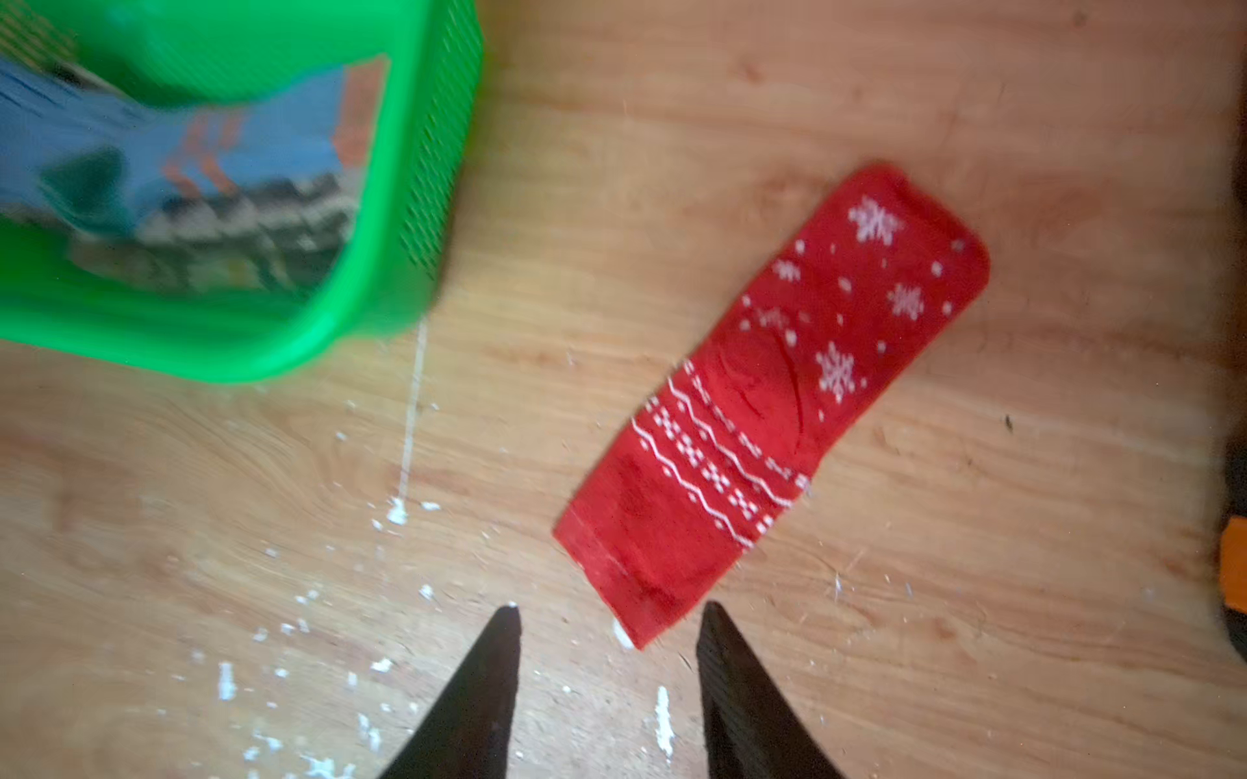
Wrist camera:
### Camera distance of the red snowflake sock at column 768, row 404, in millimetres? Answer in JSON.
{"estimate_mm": 211}

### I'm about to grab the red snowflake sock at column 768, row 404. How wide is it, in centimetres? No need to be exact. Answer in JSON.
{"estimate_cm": 8}

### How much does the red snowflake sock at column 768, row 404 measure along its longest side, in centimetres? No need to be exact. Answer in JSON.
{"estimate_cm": 25}

